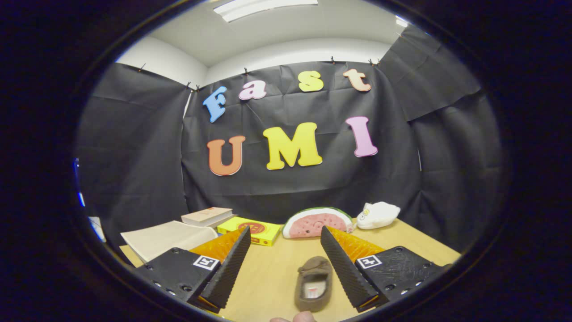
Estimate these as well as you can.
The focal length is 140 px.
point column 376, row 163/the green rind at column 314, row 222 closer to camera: The green rind at column 314, row 222.
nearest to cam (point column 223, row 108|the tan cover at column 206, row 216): The tan cover at column 206, row 216.
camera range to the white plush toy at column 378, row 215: 18.8 inches.
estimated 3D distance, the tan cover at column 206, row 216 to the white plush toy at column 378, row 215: 31.5 inches.
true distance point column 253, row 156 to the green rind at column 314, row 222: 24.5 inches.
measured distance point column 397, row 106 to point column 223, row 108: 54.5 inches.
